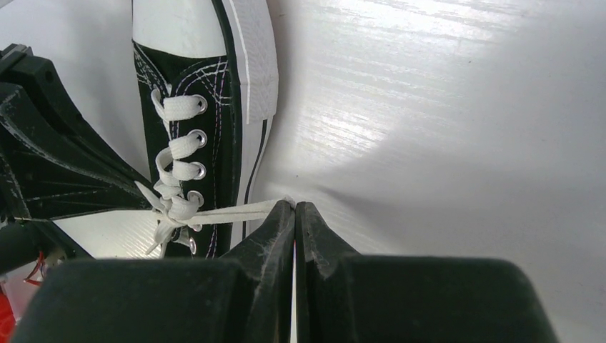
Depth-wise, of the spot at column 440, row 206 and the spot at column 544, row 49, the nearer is the spot at column 544, row 49.
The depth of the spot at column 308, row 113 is 15.8 cm.
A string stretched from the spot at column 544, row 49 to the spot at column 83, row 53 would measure 30.8 cm.
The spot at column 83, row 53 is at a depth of 25.3 cm.
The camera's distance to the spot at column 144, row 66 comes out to 15.7 cm.
